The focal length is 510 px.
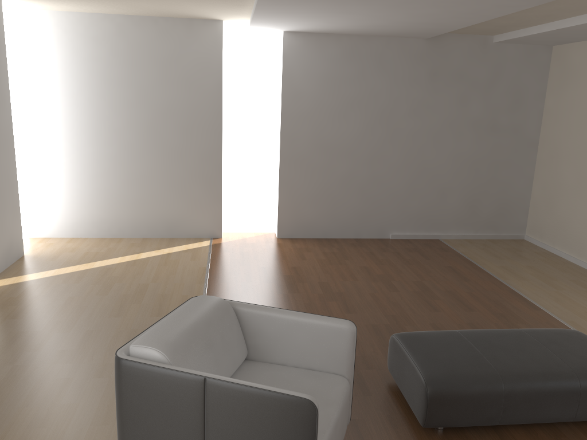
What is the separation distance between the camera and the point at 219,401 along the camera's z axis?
1992 mm

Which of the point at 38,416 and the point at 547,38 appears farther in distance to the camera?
the point at 547,38

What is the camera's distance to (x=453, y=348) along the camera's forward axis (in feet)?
9.76

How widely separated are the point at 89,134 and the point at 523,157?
5458mm

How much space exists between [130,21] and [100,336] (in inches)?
146

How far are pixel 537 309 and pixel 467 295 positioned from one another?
0.60 m

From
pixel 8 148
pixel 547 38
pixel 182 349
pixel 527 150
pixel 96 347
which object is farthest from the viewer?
pixel 527 150

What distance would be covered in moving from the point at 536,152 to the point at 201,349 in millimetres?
5852

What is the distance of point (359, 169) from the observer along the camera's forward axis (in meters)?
6.44

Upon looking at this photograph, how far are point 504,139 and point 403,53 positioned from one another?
1748 millimetres

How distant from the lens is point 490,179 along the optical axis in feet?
21.9

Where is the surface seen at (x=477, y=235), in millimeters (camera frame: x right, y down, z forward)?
(2475, 212, 6828)

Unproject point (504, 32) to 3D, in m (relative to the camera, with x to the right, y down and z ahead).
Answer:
(2.48, -2.21, 5.99)

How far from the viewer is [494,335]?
125 inches

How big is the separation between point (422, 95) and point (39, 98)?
178 inches

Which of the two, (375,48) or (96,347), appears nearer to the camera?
(96,347)

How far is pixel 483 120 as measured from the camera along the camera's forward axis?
6.48 m

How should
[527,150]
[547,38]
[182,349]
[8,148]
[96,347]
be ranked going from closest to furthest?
[182,349] → [96,347] → [8,148] → [547,38] → [527,150]

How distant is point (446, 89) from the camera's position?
20.8 feet

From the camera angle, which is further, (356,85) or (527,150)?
(527,150)

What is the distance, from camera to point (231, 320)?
8.58 ft

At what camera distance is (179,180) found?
20.3 feet

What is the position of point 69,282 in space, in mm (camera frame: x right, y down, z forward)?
(-2093, 580, 4741)
